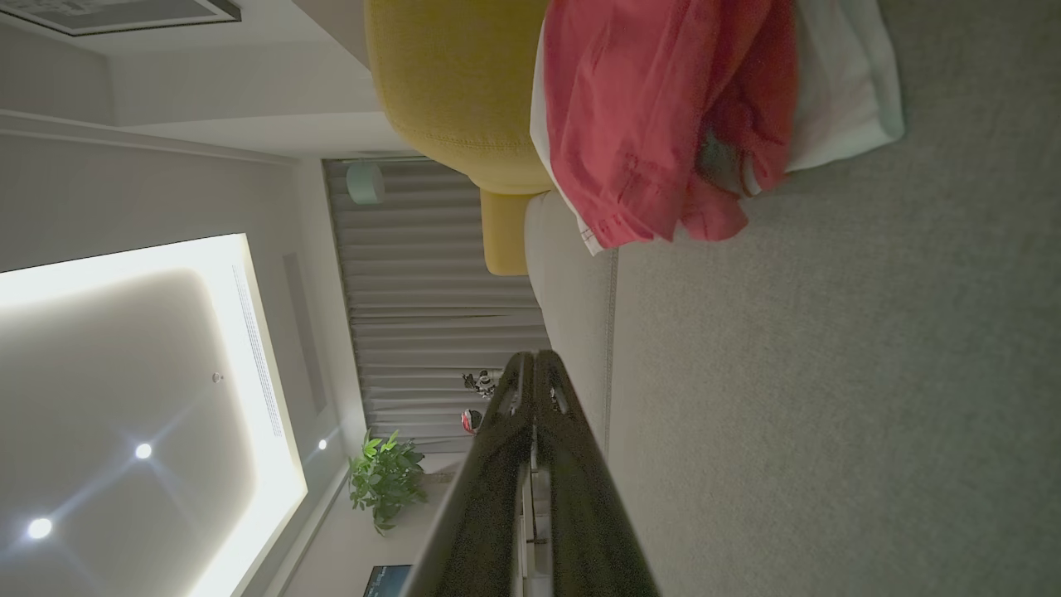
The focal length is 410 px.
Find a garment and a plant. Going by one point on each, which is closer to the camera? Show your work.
Garment: pixel (632, 50), depth ≈ 16.1 cm
Plant: pixel (385, 469), depth ≈ 349.3 cm
Comparison: 16.1 < 349.3
Answer: garment
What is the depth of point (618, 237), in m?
0.247
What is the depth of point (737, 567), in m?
0.210
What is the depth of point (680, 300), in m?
0.260
